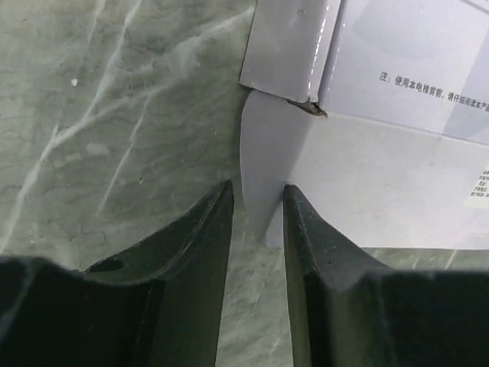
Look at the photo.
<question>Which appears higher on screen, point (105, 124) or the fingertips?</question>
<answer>Point (105, 124) is higher in the picture.</answer>
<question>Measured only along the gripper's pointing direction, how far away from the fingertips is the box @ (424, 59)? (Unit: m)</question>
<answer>Roughly 0.048 m.</answer>
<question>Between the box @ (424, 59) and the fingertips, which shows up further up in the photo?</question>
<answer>In the photo, the box @ (424, 59) appears further up.</answer>
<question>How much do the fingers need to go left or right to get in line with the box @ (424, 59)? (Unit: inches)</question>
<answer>Estimate: 2.6 in right.</answer>
